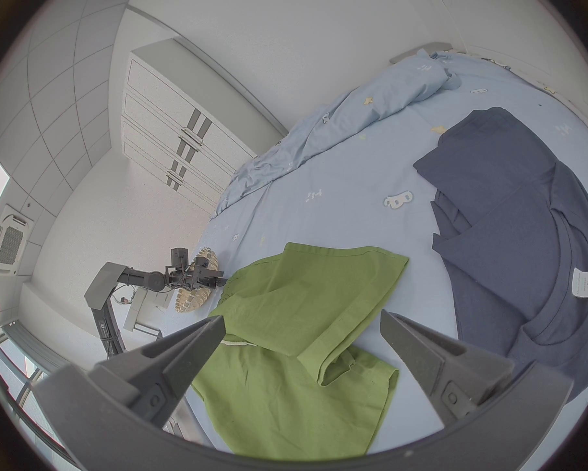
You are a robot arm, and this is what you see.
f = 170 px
<question>Identify whichever of the spot at <323, 215> and the spot at <274, 298> lies farther from the camera.</question>
<answer>I think the spot at <323, 215>.</answer>
<question>300 cm — is the spot at <273, 144> closer than that to the camera?</question>
<answer>Yes.</answer>
<question>How distant is the spot at <274, 298> from the spot at <175, 191>? Answer in cm.</question>
<answer>Just about 254.2 cm.</answer>
<question>Is the spot at <296, 346> less than 9 cm away from where the picture was taken?</question>
<answer>No.</answer>
<question>So how much further back is the spot at <175, 191> than the spot at <273, 238>, then? Answer in cm.</question>
<answer>The spot at <175, 191> is farther by 159.4 cm.</answer>
<question>What distance separates the spot at <397, 192> from the camera? Answer in cm.</question>
<answer>Close to 25.8 cm.</answer>
<question>How far is the spot at <296, 346> from the spot at <323, 215>? Answer in cm.</question>
<answer>25.9 cm</answer>
